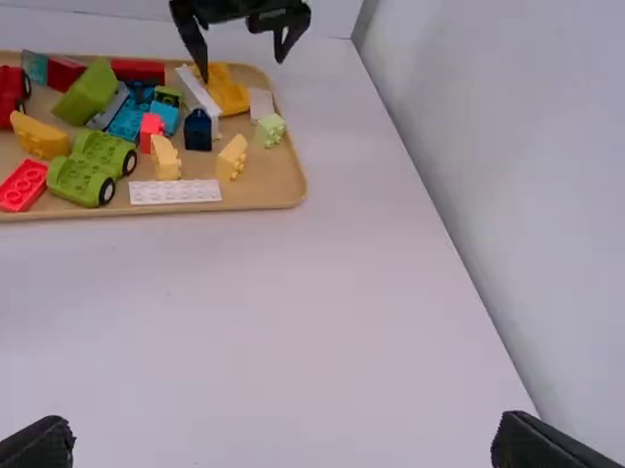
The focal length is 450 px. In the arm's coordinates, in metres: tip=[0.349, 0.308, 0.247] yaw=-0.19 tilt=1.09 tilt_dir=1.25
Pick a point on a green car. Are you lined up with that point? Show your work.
Green car: at (82, 178)
Spot straight below the gripper: below the image
Offset right in the image ~ -0.150 m
Offset up in the image ~ 0.310 m
Image right, in the arm's axes = (cos(yaw), sin(yaw)) = (cos(-0.19), sin(-0.19)) = (0.982, -0.189)
Image up, in the arm's axes = (-sin(yaw), cos(yaw)) = (0.189, 0.982)
Move = offset right * image right + offset up * image up = -0.150 * (0.982, -0.189) + 0.310 * (0.189, 0.982) = (-0.089, 0.333) m
New position = tip + move = (0.349, 0.308) + (-0.089, 0.333) = (0.260, 0.641) m
Distance to move = sqrt((-0.089)**2 + 0.333**2) = 0.345 m
Lined up (within 0.02 m)? 0.345 >= 0.02, so no
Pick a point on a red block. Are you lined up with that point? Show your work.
Red block: at (24, 187)
Spot straight below the gripper: below the image
Offset right in the image ~ -0.203 m
Offset up in the image ~ 0.297 m
Image right, in the arm's axes = (cos(yaw), sin(yaw)) = (cos(-0.19), sin(-0.19)) = (0.982, -0.189)
Image up, in the arm's axes = (-sin(yaw), cos(yaw)) = (0.189, 0.982)
Move = offset right * image right + offset up * image up = -0.203 * (0.982, -0.189) + 0.297 * (0.189, 0.982) = (-0.143, 0.330) m
New position = tip + move = (0.349, 0.308) + (-0.143, 0.330) = (0.206, 0.638) m
Distance to move = sqrt((-0.143)**2 + 0.330**2) = 0.360 m
Lined up (within 0.02 m)? 0.360 >= 0.02, so no
